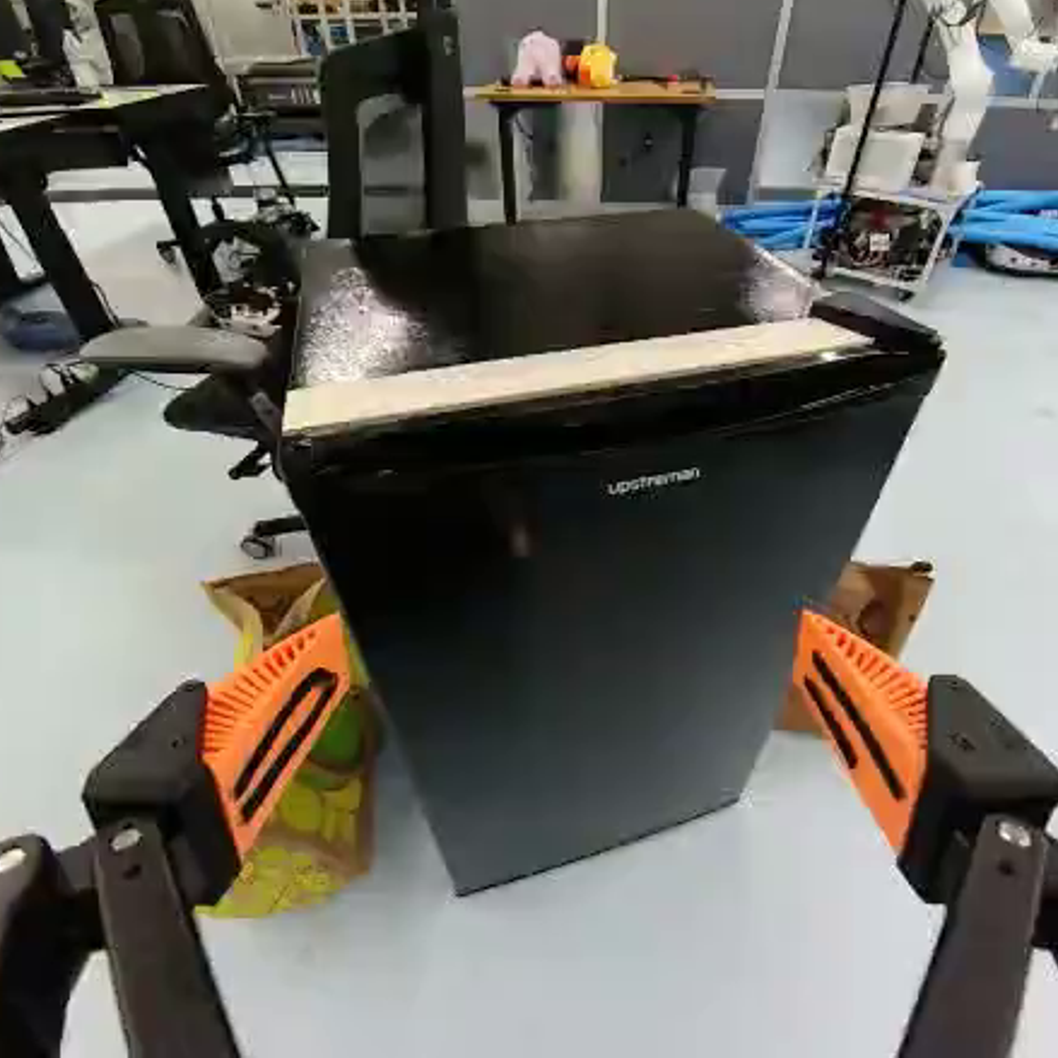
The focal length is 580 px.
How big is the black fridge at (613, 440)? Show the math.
Real size ≈ 84.0 cm
Opposite edges: (591, 218), (653, 830)
Apparent size = √((653 − 591)² + (830 − 218)²) = 615 px
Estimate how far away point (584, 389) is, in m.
0.382
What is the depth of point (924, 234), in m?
2.407
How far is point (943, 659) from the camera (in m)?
1.144
